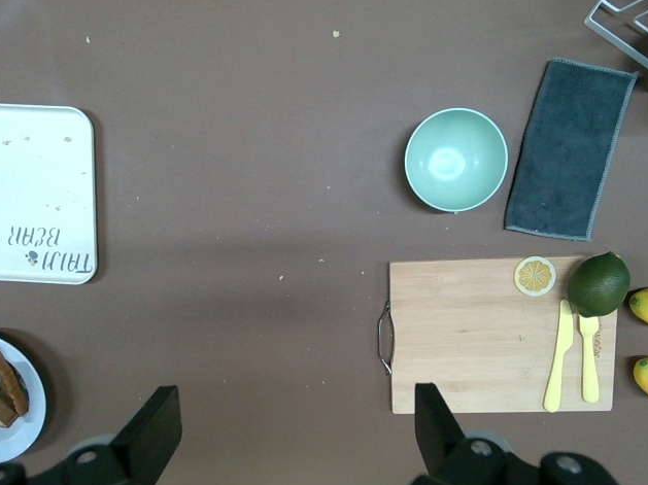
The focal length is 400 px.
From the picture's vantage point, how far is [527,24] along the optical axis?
53.6 centimetres

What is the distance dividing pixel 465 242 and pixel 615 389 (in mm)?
321

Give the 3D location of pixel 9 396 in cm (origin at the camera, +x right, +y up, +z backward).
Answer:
(-48.1, -23.7, -60.4)

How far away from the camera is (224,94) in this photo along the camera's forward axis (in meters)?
0.569

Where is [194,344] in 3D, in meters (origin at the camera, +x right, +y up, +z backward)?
(-0.202, -0.159, -0.619)

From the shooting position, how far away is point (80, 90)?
22.83 inches

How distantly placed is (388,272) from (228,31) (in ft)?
1.352

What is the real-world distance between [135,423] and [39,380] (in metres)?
0.642

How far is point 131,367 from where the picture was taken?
2.067 feet

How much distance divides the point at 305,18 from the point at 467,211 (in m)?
0.354

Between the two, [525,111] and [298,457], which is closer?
[525,111]

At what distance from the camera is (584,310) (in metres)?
0.526

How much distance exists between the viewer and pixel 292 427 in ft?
2.059

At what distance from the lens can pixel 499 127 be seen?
55.6 centimetres

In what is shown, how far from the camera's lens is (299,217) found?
58.6 cm

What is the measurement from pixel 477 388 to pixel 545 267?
20.5 cm

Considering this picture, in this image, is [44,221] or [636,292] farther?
[44,221]

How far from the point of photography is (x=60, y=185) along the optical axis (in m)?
0.597

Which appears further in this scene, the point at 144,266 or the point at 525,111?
the point at 144,266

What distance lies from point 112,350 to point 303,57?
53.4 centimetres

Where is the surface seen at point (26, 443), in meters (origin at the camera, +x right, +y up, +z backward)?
(-0.476, -0.321, -0.630)
